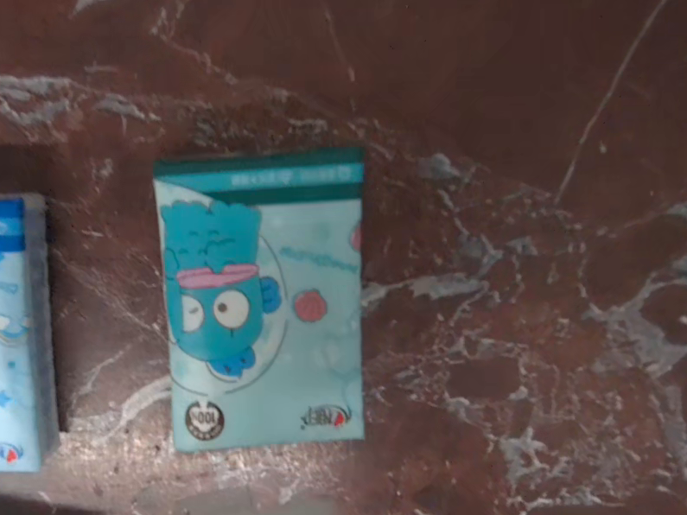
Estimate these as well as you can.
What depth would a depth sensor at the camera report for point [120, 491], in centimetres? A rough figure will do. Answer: 18 centimeters.
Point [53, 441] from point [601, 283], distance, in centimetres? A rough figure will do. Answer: 17 centimeters.
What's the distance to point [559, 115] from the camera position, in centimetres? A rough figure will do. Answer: 19 centimeters.
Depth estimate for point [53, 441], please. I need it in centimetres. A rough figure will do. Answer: 16 centimeters.
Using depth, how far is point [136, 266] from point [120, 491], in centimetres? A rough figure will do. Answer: 7 centimeters.
